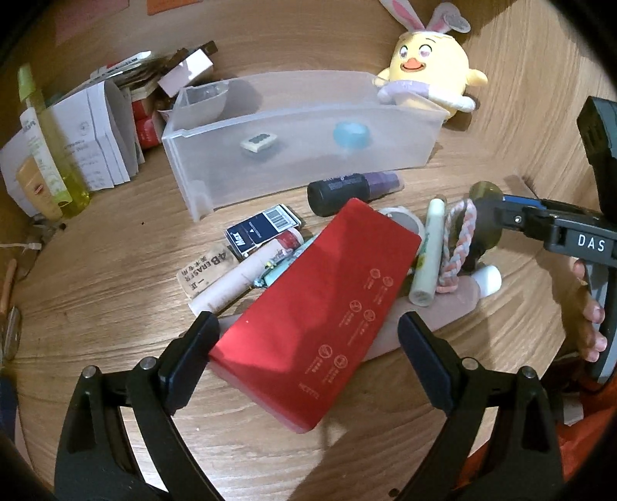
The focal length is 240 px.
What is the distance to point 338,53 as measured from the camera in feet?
1.026

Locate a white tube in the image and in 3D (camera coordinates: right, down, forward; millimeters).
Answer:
(428, 254), at (76, 3, 137)

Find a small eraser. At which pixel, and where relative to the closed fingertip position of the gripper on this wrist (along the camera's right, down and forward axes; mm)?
[258, 140], offset (-34, -109, 19)

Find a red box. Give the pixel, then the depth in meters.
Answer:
[320, 320], 0.103 meters

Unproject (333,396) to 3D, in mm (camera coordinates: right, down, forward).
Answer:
(11, 61, 85)

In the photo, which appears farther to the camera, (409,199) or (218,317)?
(409,199)

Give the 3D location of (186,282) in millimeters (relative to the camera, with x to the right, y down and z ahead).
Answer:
(-75, 20, 132)

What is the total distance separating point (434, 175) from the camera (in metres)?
0.232

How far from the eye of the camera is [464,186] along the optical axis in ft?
0.736

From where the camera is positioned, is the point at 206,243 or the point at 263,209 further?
the point at 263,209

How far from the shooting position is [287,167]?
0.179 meters

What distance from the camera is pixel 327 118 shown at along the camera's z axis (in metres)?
0.154

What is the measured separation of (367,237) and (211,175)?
0.116 meters

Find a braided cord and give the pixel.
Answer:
(459, 242)

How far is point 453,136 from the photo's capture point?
12.50 inches

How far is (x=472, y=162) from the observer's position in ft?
0.877

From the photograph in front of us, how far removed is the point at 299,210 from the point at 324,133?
0.212ft

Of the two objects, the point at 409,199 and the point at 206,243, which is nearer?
the point at 206,243

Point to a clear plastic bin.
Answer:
(405, 150)

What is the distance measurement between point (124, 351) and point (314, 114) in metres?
0.207

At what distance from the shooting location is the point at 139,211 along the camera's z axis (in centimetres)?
18.6

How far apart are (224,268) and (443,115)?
0.797 feet

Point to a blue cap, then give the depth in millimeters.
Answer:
(351,135), 174 millimeters
